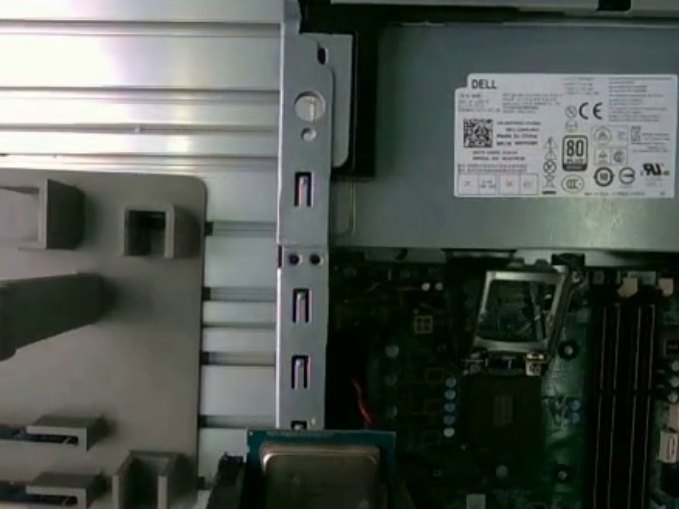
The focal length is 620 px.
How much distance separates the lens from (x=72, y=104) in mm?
365

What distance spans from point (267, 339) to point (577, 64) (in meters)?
0.228

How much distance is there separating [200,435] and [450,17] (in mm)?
275

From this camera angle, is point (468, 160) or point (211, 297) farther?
point (211, 297)

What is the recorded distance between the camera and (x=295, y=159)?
0.201 meters

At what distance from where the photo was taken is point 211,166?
37.0 centimetres

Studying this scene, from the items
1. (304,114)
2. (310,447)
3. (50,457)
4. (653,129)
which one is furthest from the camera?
(50,457)

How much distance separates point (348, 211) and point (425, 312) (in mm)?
159

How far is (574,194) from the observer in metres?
0.222

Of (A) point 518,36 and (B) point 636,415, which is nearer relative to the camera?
(A) point 518,36

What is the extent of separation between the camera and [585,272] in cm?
37.0

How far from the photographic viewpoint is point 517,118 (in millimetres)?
221

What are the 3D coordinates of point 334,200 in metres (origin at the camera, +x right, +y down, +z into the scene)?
(-0.002, -0.018, 0.216)

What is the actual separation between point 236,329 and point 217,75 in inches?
6.03

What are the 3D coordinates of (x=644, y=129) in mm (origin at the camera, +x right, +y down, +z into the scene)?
(106, -43, 224)

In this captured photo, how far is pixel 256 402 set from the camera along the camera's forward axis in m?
0.371

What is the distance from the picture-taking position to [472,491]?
0.365 m

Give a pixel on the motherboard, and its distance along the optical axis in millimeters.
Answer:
(422, 370), 362 millimeters
